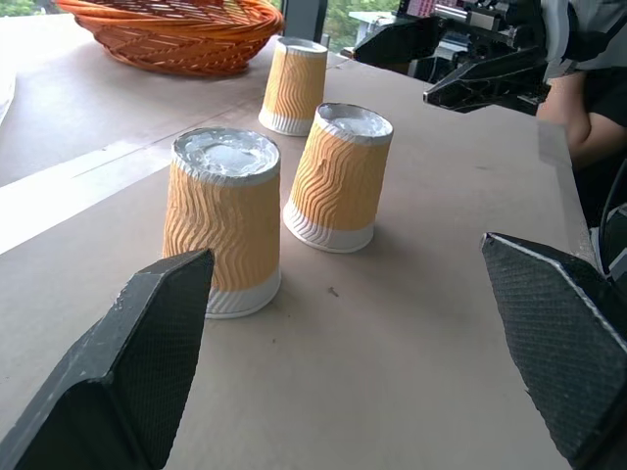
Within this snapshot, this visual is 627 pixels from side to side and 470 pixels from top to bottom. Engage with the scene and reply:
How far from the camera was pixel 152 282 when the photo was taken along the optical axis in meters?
0.07

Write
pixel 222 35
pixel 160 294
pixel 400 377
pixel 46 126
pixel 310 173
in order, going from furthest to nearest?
1. pixel 222 35
2. pixel 46 126
3. pixel 310 173
4. pixel 400 377
5. pixel 160 294

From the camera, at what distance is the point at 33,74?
407 millimetres

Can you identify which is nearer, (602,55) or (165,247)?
(165,247)

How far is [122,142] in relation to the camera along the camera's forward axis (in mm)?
332

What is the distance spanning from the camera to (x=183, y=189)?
0.17 m

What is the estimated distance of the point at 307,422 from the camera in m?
0.17

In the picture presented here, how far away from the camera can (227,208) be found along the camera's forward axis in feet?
0.58

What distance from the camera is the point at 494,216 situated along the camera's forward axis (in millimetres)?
348

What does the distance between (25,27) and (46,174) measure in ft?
1.28

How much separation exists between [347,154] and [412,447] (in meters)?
0.16

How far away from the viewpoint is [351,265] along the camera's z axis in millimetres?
258

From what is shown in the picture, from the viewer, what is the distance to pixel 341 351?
0.20m

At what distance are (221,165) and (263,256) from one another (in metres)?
0.05

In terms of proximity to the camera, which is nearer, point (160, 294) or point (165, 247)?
point (160, 294)

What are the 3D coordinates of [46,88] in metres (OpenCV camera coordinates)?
(-0.272, -0.152, 0.388)

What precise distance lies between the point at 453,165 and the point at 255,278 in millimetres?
299

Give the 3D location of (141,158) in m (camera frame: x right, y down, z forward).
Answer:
(-0.143, -0.066, 0.318)

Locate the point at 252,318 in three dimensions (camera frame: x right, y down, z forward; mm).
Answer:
(-33, 44, 207)

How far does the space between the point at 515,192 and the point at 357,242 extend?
0.726ft

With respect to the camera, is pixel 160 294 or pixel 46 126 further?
pixel 46 126

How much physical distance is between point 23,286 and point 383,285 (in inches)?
7.88

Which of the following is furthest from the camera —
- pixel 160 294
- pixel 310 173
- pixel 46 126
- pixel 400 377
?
pixel 46 126
